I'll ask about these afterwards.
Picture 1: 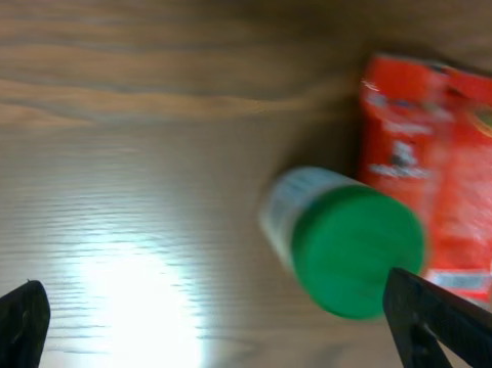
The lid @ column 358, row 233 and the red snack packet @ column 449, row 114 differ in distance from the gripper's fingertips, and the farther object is the red snack packet.
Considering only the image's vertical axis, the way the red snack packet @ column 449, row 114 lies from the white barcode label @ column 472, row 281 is up.
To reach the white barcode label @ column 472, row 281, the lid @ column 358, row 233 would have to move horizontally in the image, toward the right.
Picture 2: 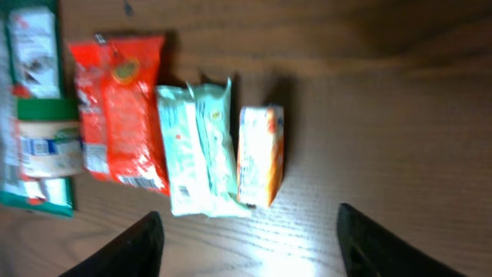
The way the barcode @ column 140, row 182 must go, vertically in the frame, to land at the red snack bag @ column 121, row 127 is up.
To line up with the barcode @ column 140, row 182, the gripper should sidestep left.
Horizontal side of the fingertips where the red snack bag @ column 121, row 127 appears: left
